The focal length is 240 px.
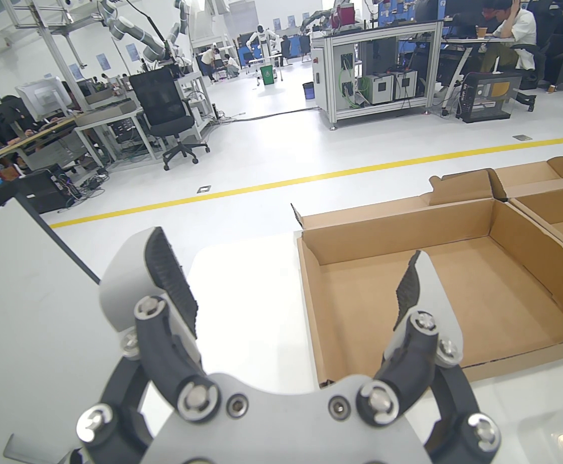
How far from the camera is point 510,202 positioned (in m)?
0.338

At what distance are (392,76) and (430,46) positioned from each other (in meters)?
0.490

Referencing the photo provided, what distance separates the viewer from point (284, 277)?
410mm

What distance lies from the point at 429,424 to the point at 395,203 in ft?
1.609

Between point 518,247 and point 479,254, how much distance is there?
0.050m

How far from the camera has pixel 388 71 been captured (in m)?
2.727

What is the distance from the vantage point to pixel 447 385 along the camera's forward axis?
2.70 inches

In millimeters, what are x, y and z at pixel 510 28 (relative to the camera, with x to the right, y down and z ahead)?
(2406, -2149, 2223)

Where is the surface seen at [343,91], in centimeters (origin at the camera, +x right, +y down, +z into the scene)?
(71.6, -162.2, 276.0)

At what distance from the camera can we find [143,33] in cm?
267.2

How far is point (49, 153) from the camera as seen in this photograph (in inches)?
111.92

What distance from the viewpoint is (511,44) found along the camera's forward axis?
2.252m

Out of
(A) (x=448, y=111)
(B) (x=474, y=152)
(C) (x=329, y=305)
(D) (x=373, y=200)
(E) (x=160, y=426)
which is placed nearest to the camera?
(E) (x=160, y=426)

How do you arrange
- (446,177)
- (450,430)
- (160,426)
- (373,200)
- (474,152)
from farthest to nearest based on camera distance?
(474,152), (373,200), (446,177), (160,426), (450,430)

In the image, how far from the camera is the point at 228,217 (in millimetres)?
1868

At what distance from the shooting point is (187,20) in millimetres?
3468

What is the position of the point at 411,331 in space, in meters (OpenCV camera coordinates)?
(0.042, 0.032, 0.074)

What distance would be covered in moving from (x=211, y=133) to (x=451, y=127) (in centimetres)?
311.0

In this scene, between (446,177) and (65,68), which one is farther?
(65,68)

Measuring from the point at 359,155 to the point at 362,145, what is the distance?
0.227 meters

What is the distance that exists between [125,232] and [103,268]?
0.417m

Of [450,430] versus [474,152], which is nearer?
[450,430]

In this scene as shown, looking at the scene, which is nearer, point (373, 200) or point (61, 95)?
point (373, 200)
